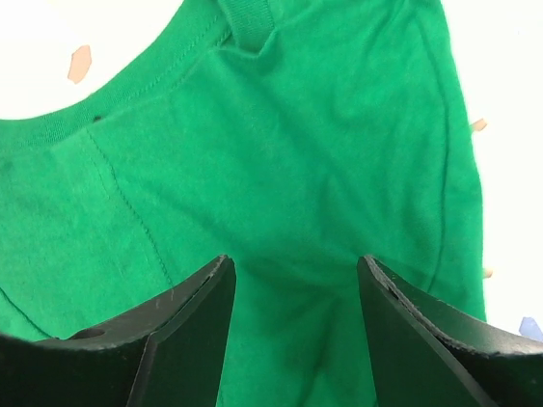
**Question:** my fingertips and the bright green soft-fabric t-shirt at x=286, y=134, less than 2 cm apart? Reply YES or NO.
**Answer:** NO.

